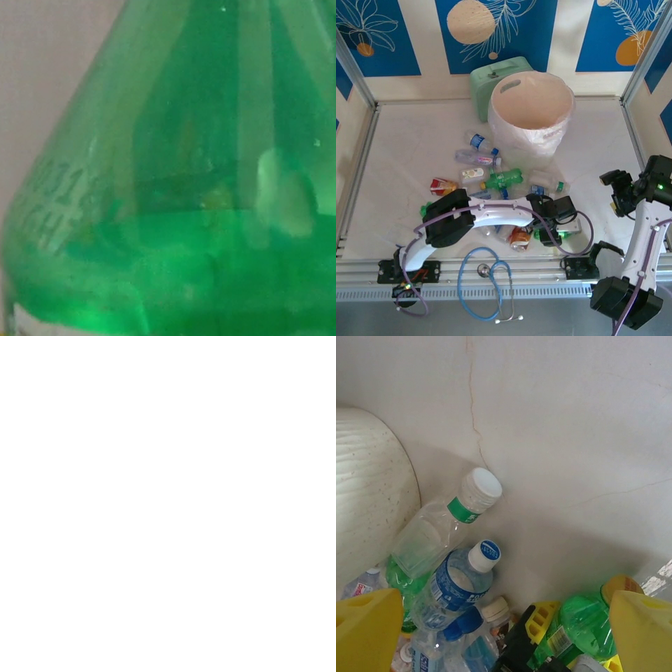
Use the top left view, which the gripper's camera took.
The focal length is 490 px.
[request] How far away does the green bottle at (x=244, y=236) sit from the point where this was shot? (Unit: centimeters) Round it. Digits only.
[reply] 5
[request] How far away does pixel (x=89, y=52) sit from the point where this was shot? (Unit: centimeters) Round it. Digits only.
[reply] 10
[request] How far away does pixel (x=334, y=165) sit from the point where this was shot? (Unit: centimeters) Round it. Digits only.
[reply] 5
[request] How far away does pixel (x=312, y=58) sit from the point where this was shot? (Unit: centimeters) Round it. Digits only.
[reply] 6
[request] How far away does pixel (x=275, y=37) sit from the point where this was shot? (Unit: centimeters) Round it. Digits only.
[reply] 6
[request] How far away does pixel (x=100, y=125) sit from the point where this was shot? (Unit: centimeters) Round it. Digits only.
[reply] 6
